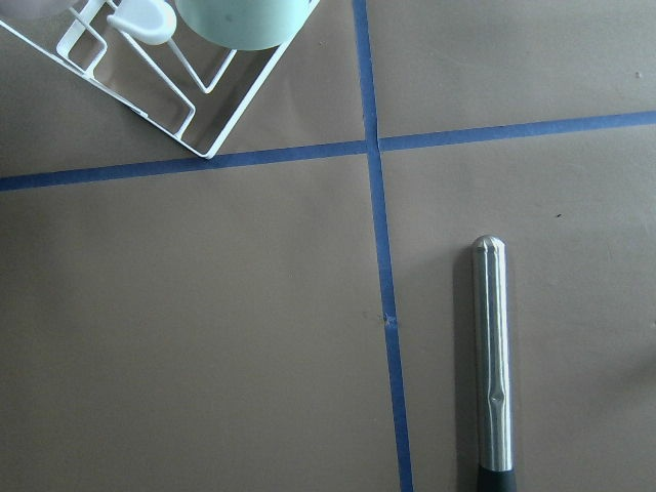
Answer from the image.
Input: What's the distance to the point at <335, 111> from the camera position? Report lengths in inches.
Output: 13.9 in
Input: Let me know the depth of the point at <596, 404>. Report lengths in inches.
Output: 14.6 in
Input: What's the distance from my viewpoint to the point at <392, 309>? Report lengths in inches.
Output: 14.3 in
Input: Depth of the point at <32, 162> from the viewer? Report lengths in inches.
Output: 13.8 in
